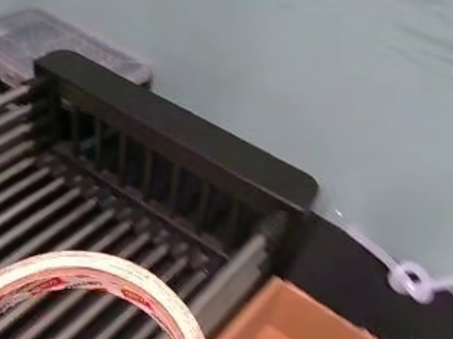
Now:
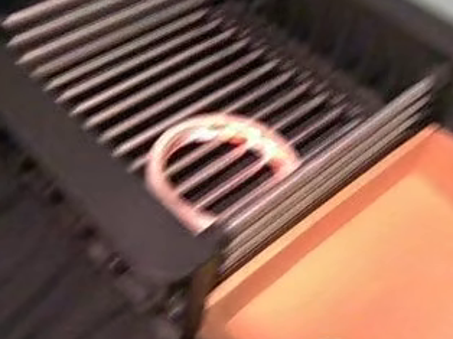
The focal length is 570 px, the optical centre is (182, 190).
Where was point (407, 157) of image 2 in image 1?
[255, 317]
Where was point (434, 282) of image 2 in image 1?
out of view
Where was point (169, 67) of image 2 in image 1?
out of view
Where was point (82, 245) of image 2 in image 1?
out of view
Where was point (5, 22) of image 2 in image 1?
out of view
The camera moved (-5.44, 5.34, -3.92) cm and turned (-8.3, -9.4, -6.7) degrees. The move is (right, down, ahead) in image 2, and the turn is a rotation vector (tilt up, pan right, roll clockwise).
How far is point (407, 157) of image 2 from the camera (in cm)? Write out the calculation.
Match in image 1: (255, 317)
Lens distortion: small
Corrected for the turn = (255, 317) rotated by (8.3, 9.4, 6.7) degrees = (339, 248)
Disparity in y = 248 - 157 = 91 px
Pixels from centre = 248 - 190 = 58 px
Depth = (focal length · move down - pixels from centre · move ahead) / disparity = (570 · 5.34 - 58 · (-3.92)) / 91 = (3043.8 - (-227.36)) / 91 = 3271.16 / 91 = 35.9 cm
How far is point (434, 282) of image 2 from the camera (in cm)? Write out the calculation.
Match in image 1: out of view, so can't triangulate
Depth ≈ 33.5 cm
